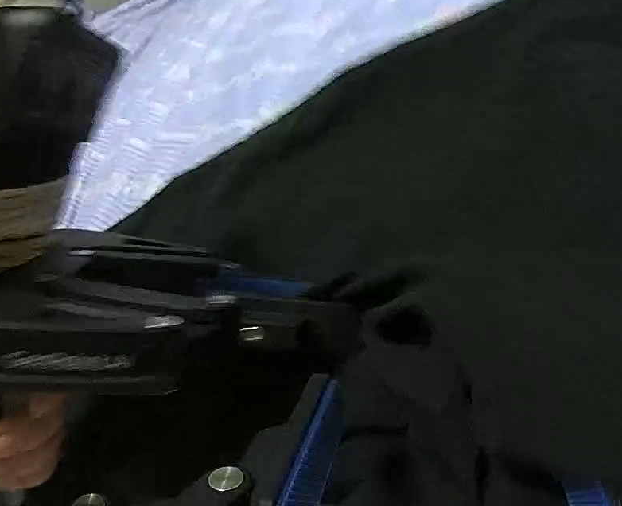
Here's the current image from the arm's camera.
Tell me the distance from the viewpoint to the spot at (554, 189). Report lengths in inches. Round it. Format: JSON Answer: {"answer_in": 5}
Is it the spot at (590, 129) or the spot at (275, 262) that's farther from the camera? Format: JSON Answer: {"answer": "spot at (275, 262)"}
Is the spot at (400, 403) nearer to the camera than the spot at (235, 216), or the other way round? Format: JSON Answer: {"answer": "spot at (400, 403)"}
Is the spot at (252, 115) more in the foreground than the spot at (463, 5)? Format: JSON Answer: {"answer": false}
